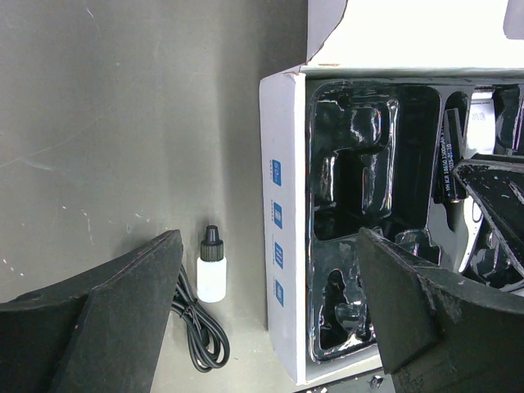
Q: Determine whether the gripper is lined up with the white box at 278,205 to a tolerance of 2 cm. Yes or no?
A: No.
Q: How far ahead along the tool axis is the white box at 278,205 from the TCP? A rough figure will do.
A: 2 in from the fingertips.
